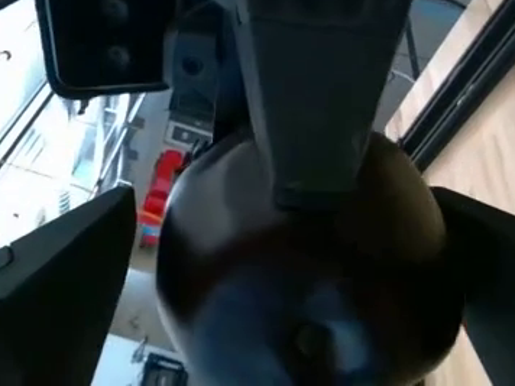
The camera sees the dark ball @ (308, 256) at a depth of 7.2 centimeters.
